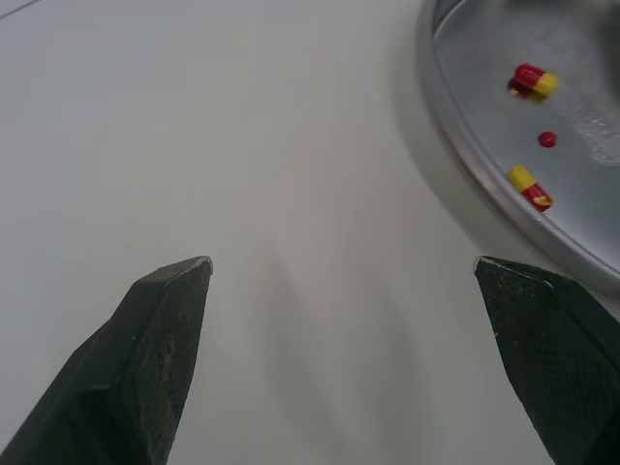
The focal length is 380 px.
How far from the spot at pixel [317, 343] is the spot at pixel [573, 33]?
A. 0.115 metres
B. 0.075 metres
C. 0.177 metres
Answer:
C
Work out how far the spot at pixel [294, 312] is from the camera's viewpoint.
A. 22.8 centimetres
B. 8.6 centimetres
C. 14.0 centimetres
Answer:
C
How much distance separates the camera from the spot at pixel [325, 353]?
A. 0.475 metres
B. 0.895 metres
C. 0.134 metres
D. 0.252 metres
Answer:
C
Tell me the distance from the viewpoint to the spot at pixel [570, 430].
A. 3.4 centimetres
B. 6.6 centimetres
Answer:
B
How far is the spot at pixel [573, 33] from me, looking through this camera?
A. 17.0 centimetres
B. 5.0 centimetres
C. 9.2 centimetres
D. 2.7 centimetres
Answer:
A
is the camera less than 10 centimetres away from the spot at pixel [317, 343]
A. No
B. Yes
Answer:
A
